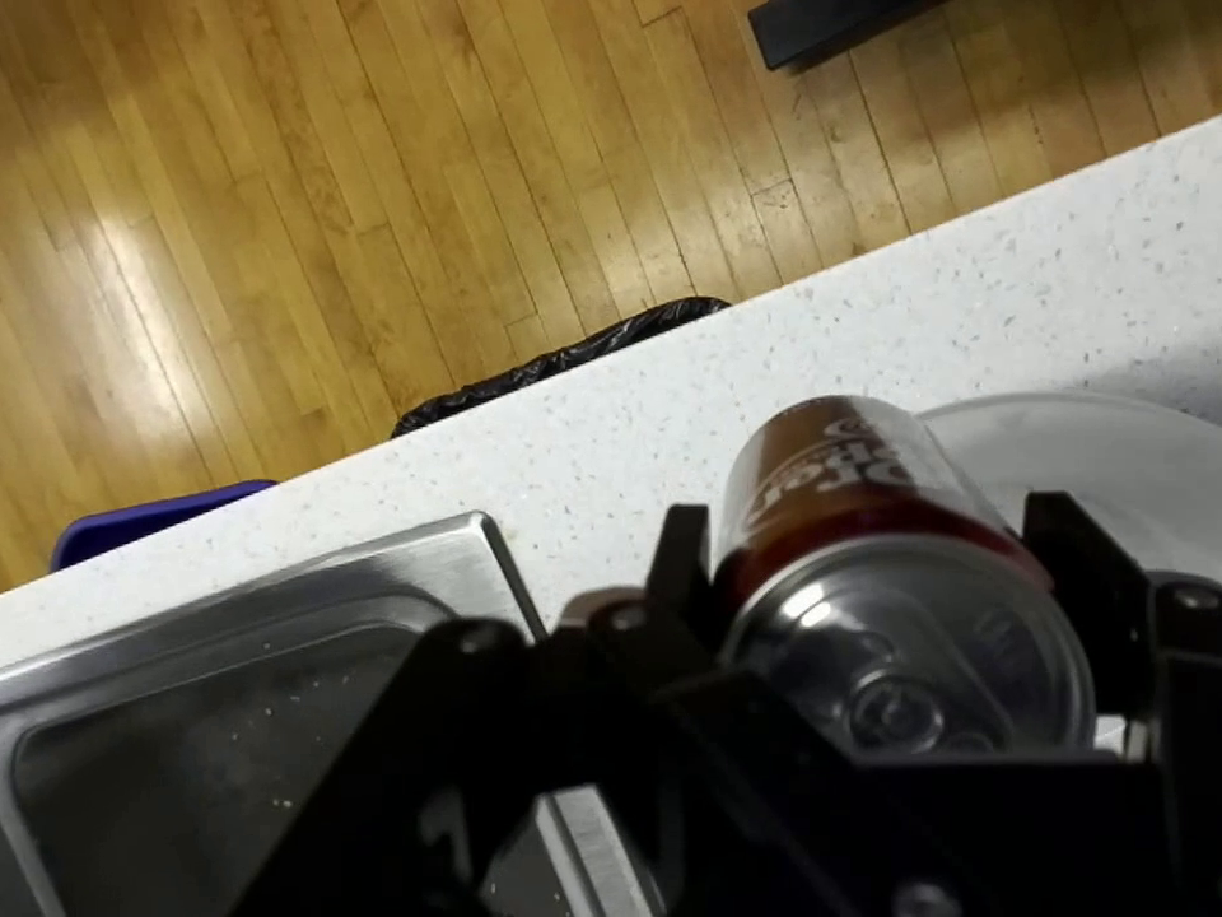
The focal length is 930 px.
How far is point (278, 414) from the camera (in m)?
1.51
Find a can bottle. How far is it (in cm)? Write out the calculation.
Pixel: (899, 622)
Opposite edges: (715, 583), (1042, 567)
Size in the image = √((1042 - 715)² + (583 - 567)²) = 327 px
Physical size ≈ 4.8 cm
Distance from the camera = focal length · physical size / size in the image = 930 · 4.8 / 327 = 13.7 cm
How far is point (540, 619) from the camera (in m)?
0.41
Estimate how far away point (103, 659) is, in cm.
48.6
